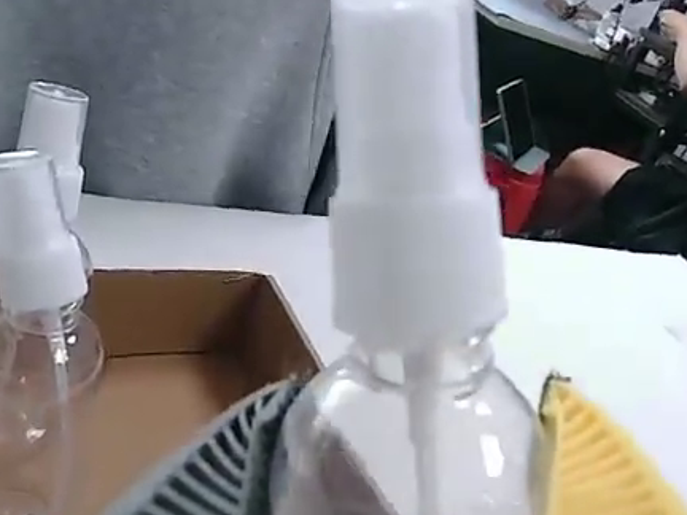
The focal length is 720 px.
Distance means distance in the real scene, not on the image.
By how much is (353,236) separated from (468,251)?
1.5cm

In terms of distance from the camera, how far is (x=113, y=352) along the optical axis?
349 mm

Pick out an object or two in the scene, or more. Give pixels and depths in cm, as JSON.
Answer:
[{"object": "bottle", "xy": [414, 266], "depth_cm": 9.2}, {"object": "box", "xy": [177, 345], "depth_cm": 36.2}]

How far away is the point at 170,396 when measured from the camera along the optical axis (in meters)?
0.341

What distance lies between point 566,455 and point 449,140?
0.044 metres

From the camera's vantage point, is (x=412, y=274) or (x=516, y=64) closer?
(x=412, y=274)

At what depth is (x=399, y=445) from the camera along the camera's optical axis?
0.097 meters

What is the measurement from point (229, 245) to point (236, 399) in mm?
134

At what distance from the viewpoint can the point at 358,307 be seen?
0.097 meters

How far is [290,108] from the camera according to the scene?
1.549 feet

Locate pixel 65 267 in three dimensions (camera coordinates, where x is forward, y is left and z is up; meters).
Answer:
(0.237, 0.089, -0.003)

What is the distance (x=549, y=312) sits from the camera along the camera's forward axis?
0.518 m

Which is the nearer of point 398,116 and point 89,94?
point 398,116

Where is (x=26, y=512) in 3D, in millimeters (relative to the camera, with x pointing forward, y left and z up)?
(273, 116, -94)

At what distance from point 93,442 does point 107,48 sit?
219 millimetres

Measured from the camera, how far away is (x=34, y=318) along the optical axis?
23.5cm

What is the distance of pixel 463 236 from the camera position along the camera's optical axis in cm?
9.2

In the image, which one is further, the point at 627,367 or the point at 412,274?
the point at 627,367
